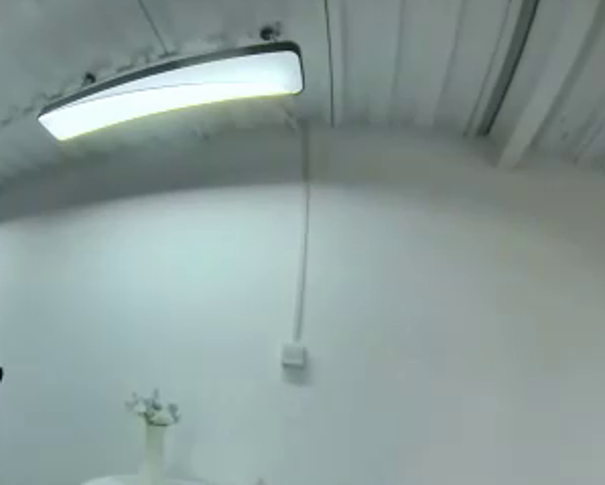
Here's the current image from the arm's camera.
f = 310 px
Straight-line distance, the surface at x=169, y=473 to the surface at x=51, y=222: 1.77 m.
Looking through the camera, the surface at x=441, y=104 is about 1.61 m away.
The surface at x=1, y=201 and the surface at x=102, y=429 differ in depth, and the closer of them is the surface at x=102, y=429.
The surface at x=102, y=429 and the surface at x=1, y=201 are 2.22 m apart.
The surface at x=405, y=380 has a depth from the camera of 1.12 m.
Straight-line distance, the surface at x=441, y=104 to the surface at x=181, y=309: 1.62 m.
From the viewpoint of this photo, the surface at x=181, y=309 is 1.29 m away.
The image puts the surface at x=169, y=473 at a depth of 0.92 m.
